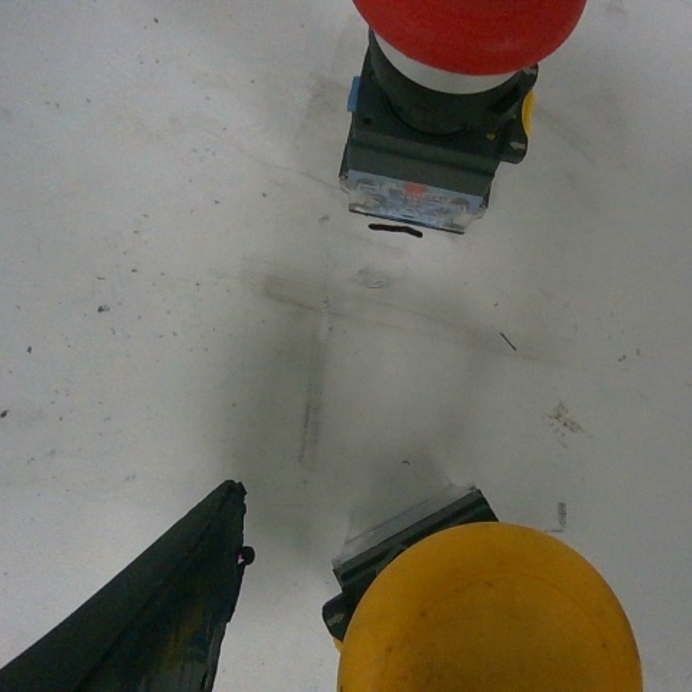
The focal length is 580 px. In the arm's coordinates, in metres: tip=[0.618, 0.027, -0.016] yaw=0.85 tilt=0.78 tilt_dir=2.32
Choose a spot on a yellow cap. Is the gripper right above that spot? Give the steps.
Yellow cap: pixel (489, 614)
Where the gripper would land: (420, 487)
Offset right in the picture ≈ -0.001 m
Offset up in the picture ≈ -0.017 m
Picture right, in the arm's axes = (cos(yaw), sin(yaw)) = (cos(0.85), sin(0.85)) = (0.660, 0.751)
Picture up, in the arm's axes = (-sin(yaw), cos(yaw)) = (-0.751, 0.660)
Move = offset right × picture right + offset up × picture up = -0.001 × (0.660, 0.751) + (-0.017) × (-0.751, 0.660) = (0.012, -0.012) m
Goal = tip + move = (0.618, 0.027) + (0.012, -0.012) = (0.630, 0.015) m
Distance to move = √(0.012² + (-0.012)²) = 0.017 m
Lined up (within 0.02 m)? 0.017 < 0.02, so yes
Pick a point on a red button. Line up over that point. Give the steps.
Red button: pixel (446, 100)
Where the gripper would land: (420, 487)
Offset right in the picture ≈ -0.004 m
Offset up in the picture ≈ 0.065 m
Picture right, in the arm's axes = (cos(yaw), sin(yaw)) = (cos(0.85), sin(0.85)) = (0.660, 0.751)
Picture up, in the arm's axes = (-sin(yaw), cos(yaw)) = (-0.751, 0.660)
Move = offset right × picture right + offset up × picture up = -0.004 × (0.660, 0.751) + 0.065 × (-0.751, 0.660) = (-0.051, 0.040) m
Goal = tip + move = (0.618, 0.027) + (-0.051, 0.040) = (0.567, 0.067) m
Distance to move = √((-0.051)² + 0.040²) = 0.065 m
Already lined up (within 0.02 m)? 0.065 ≥ 0.02, so no
